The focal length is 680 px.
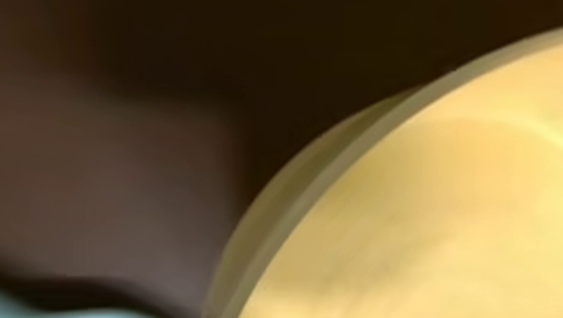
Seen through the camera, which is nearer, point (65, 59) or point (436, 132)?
point (436, 132)

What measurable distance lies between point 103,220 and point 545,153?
10.0 centimetres

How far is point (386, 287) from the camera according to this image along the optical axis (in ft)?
0.47

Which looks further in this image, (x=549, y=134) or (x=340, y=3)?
(x=340, y=3)

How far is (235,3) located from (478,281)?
8.2 cm

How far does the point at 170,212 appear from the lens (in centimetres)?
16.7

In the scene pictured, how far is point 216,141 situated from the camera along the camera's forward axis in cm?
16.5

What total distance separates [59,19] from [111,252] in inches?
2.32

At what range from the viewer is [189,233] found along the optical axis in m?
0.17

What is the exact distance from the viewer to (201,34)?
16.2 centimetres

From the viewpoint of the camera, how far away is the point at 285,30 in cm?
16.2

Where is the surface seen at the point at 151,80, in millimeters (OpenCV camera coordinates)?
(-32, -19, 163)

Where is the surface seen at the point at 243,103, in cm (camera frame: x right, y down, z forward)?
(-1.0, -1.3, 16.4)

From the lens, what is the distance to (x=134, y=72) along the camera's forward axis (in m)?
0.16

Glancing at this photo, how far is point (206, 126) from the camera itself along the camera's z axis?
0.17 m

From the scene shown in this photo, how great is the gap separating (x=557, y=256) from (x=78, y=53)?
0.12 m

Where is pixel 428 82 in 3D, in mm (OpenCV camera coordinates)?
(33, -18, 165)

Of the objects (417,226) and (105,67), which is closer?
(417,226)

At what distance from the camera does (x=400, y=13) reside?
0.16m

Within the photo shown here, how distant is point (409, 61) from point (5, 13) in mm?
97

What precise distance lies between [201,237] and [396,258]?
50 millimetres
